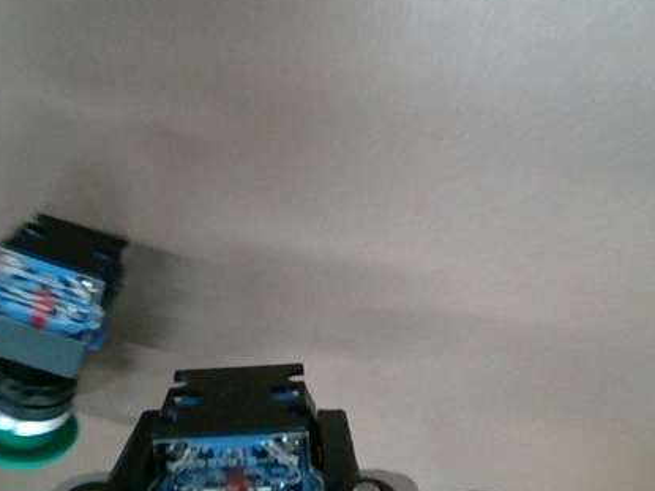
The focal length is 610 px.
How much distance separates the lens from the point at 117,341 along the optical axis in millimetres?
218

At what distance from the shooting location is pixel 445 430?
23.3 cm

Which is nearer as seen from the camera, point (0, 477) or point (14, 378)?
point (14, 378)

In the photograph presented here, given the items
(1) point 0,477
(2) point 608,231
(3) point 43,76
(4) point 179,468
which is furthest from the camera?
(1) point 0,477

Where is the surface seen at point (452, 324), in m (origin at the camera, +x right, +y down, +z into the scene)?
(0.042, 0.027, 0.214)

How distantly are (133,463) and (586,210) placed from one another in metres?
0.151

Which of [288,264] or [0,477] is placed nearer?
[288,264]

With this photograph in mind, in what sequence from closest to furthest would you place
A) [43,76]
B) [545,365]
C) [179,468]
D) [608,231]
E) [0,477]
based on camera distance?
[179,468] < [43,76] < [608,231] < [545,365] < [0,477]

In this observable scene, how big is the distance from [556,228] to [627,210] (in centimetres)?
2.2

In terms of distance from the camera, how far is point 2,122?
183 millimetres

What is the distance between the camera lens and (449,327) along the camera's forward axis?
0.704 ft

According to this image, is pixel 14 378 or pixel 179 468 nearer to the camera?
pixel 179 468

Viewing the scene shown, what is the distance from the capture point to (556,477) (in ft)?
0.793

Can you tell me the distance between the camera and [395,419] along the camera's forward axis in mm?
231

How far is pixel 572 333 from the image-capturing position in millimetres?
216

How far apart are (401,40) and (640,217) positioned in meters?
0.094

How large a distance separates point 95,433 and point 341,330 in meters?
0.106

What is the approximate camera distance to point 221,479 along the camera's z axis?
12.8 cm

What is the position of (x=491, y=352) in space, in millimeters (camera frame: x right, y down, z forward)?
(57, 37, 219)

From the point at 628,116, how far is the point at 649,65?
0.015 m

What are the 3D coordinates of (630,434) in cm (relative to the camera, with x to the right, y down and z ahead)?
(11.0, 6.9, 23.4)

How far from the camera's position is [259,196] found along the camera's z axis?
0.637 ft

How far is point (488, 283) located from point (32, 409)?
15.5 cm
